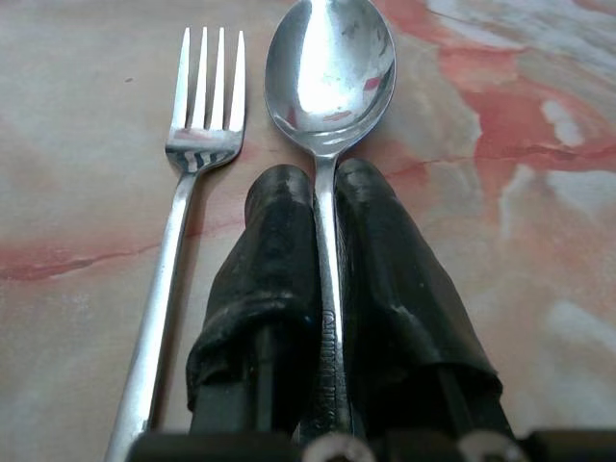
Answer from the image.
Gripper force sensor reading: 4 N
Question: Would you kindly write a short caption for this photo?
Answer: Robot gripper at work on a marbled surface

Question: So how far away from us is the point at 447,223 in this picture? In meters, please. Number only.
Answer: 0.114

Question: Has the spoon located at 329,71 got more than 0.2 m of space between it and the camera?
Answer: no

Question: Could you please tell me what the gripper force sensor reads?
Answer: The gripper force sensor reads 4 N.

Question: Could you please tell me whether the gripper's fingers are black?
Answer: Yes, they are black.

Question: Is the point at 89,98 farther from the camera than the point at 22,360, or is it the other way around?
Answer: point at 89,98

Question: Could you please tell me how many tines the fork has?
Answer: The fork has four tines.

